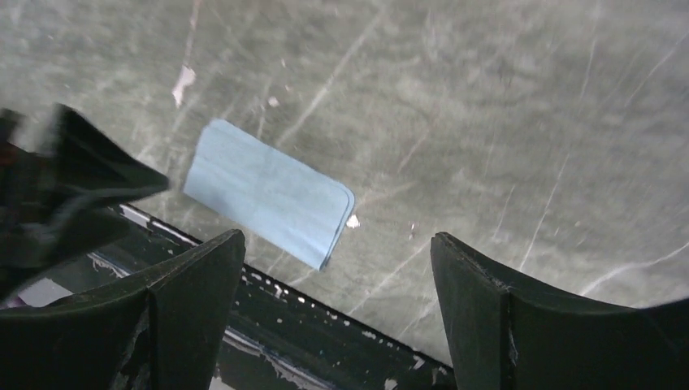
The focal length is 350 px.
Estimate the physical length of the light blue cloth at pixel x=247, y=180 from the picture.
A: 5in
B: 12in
A

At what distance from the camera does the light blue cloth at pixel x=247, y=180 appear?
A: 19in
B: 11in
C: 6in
B

